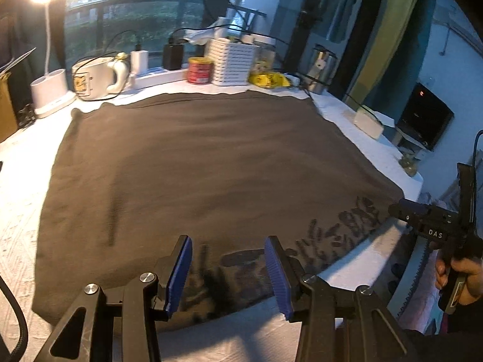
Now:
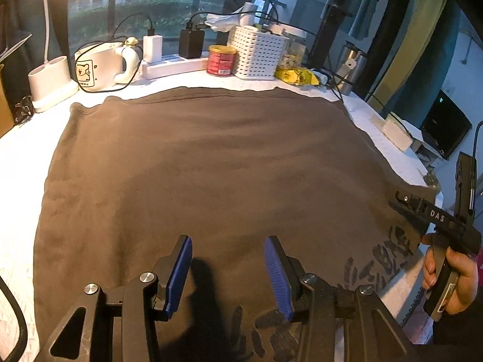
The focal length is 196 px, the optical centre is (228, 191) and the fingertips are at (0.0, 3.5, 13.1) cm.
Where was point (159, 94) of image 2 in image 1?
[146, 100]
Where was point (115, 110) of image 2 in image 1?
[110, 113]
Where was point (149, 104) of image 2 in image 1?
[139, 108]
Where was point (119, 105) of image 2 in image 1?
[113, 109]
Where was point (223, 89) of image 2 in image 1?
[201, 94]
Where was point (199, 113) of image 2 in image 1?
[181, 114]
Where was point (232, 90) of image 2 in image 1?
[209, 94]
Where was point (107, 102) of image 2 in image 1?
[103, 107]
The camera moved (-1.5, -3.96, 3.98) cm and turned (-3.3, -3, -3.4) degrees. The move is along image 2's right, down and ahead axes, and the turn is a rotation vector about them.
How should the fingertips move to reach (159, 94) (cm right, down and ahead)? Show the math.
In image 1: (146, 100)
Lens distortion: too large to triangulate
Estimated depth ~ 25.4 cm
Right of the camera ~ -10.4 cm
Down from the camera ~ -14.5 cm
From the fingertips = (right, down, depth) - fingertips = (-10.4, -14.5, 25.4) - (0.0, 3.5, 13.1) = (-10.4, -18.0, 12.3) cm
Between the fingers? no
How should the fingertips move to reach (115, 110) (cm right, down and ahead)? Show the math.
In image 1: (110, 113)
Lens distortion: too large to triangulate
Estimated depth ~ 20.2 cm
Right of the camera ~ -14.2 cm
Down from the camera ~ -10.2 cm
From the fingertips = (right, down, depth) - fingertips = (-14.2, -10.2, 20.2) - (0.0, 3.5, 13.1) = (-14.2, -13.7, 7.1) cm
Between the fingers? no
